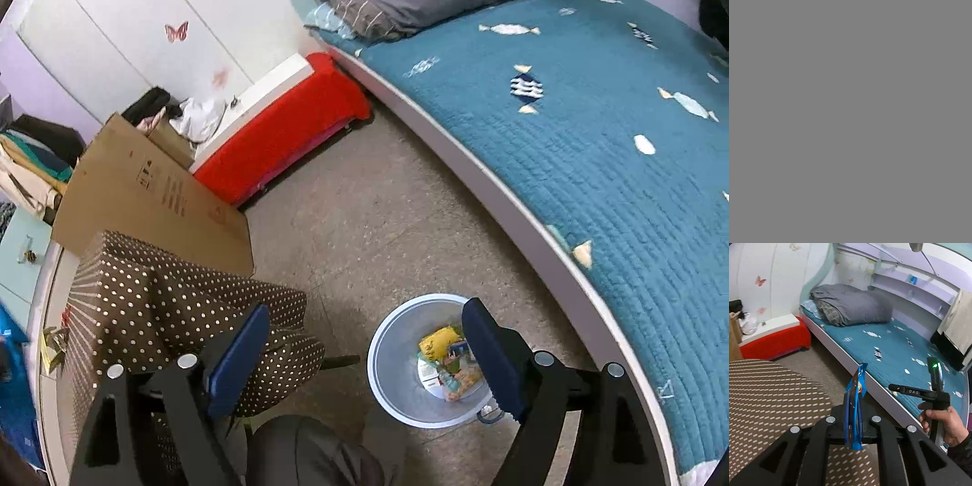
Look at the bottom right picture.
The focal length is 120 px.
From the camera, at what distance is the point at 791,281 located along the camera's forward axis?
35.63 inches

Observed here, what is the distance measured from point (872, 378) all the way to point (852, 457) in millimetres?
563

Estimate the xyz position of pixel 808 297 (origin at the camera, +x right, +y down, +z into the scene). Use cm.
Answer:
(-51.2, -82.3, 116.6)

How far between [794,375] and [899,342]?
105.5 cm

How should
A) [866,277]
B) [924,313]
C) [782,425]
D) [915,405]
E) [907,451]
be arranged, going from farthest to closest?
[866,277] > [924,313] > [915,405] > [782,425] > [907,451]

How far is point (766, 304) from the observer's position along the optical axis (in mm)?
889

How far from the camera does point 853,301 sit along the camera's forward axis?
0.961 meters

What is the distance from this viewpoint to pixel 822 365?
121.3 centimetres

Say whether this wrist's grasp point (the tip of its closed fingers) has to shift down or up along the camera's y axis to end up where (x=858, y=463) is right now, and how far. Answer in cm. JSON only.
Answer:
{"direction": "down", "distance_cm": 11.3}

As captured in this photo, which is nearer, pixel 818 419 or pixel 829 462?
pixel 829 462

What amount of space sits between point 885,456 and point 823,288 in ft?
4.656

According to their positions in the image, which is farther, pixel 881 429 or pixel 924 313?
pixel 924 313

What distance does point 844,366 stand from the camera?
86.9 cm

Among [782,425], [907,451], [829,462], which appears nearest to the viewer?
[907,451]

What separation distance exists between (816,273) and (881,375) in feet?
4.432

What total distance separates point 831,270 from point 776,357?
4.131ft

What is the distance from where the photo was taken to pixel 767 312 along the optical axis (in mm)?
954

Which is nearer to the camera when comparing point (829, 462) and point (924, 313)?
point (829, 462)

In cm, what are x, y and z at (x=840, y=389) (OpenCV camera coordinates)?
(-9.1, 23.0, 104.5)

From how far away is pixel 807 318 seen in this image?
1141 millimetres

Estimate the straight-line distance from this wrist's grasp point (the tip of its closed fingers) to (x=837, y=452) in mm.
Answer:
99

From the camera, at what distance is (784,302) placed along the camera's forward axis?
103.5 cm

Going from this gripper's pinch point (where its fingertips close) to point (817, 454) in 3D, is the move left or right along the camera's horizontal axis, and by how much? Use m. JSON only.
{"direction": "left", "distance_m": 0.018}

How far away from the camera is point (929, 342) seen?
1.290 metres

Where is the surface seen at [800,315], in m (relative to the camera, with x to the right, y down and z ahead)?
(-0.633, -0.620, 1.276)

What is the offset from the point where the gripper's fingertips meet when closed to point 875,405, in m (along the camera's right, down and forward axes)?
(0.223, 0.326, 0.835)

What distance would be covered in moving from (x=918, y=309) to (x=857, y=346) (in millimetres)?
1149
